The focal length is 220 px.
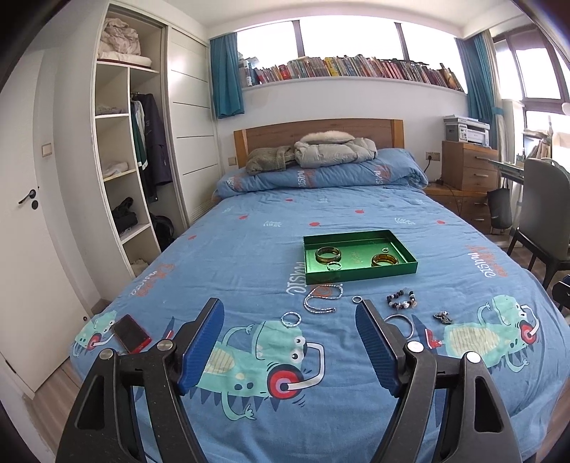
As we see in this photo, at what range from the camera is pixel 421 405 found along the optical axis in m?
0.044

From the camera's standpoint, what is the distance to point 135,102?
39.69 inches

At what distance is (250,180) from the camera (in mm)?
1537

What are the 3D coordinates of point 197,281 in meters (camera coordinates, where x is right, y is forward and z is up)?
(-0.278, 0.611, -0.116)

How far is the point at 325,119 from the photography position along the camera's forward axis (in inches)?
68.75

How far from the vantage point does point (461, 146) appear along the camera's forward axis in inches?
51.68

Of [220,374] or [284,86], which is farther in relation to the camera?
[284,86]

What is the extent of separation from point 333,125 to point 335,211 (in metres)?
1.133

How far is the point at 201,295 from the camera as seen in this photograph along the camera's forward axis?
1.787 feet

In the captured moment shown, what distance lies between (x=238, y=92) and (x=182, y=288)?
6.176 ft

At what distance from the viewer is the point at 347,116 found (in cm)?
170.8

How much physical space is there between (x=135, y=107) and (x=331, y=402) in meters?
1.792

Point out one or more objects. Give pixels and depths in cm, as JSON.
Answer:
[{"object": "bookshelf", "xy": [356, 69], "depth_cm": 148.9}]

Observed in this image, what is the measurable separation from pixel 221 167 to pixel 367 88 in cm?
163.8

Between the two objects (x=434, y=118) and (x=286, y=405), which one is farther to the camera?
(x=434, y=118)

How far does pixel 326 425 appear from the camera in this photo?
23.6 centimetres

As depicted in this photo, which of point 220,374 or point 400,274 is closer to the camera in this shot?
point 220,374

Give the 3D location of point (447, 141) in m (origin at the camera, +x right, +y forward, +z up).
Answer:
(1.497, 1.513, 0.957)
